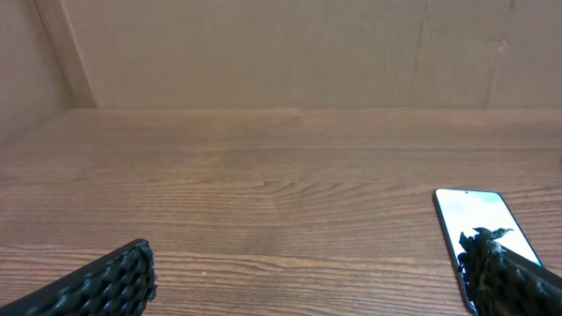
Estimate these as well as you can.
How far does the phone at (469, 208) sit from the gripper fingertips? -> approximately 310 mm
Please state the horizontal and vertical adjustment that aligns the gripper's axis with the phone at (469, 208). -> 189 mm right and 138 mm down
